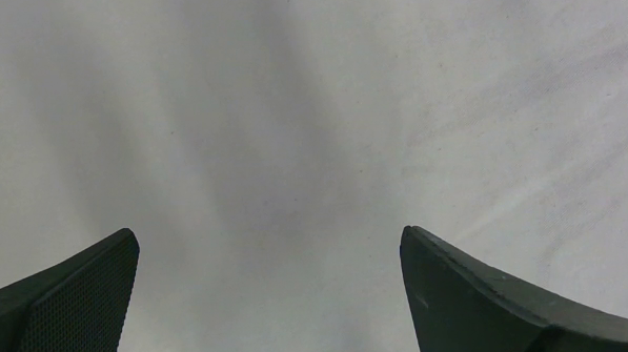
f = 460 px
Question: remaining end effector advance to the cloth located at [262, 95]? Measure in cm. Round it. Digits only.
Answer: 8

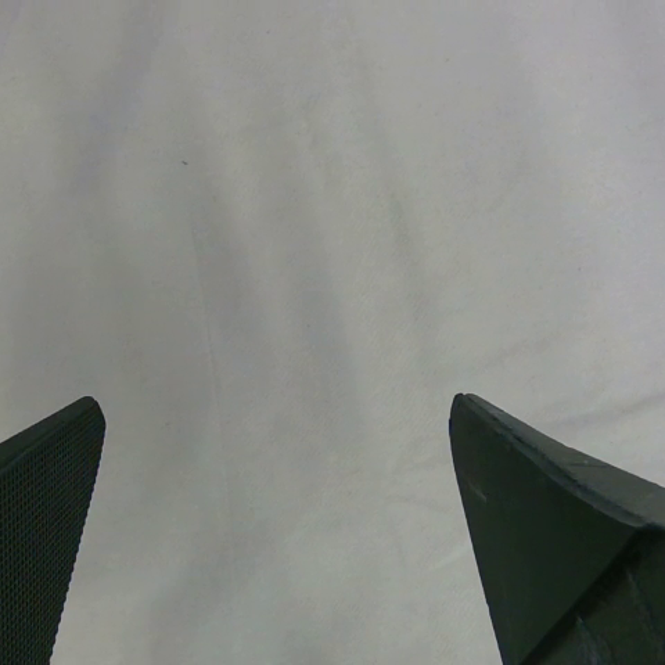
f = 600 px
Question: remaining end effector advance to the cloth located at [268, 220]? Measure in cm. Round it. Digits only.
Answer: 14

